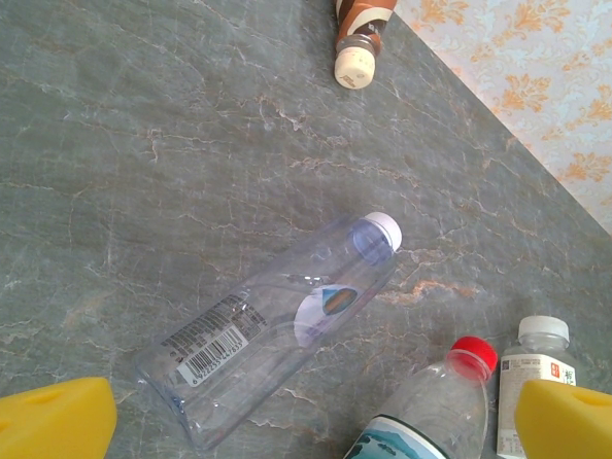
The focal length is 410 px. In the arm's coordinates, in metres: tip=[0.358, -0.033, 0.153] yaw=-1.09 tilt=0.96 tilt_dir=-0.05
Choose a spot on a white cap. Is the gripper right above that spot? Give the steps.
White cap: pixel (384, 230)
Where the gripper would land: (186, 393)
Error right in the picture ≈ 0.124 m
Error up in the picture ≈ 0.100 m
Picture right, in the arm's axes = (cos(yaw), sin(yaw)) = (cos(-1.09), sin(-1.09)) = (0.462, -0.887)
Picture up, in the arm's axes = (-sin(yaw), cos(yaw)) = (0.887, 0.462)
Move = error right * picture right + error up * picture up = 0.124 * (0.462, -0.887) + 0.100 * (0.887, 0.462) = (0.146, -0.064) m
New position = tip + move = (0.358, -0.033) + (0.146, -0.064) = (0.504, -0.097) m
Length of the move = sqrt(0.146^2 + (-0.064)^2) = 0.159 m
Lined up (within 0.02 m)? 0.159 >= 0.02, so no
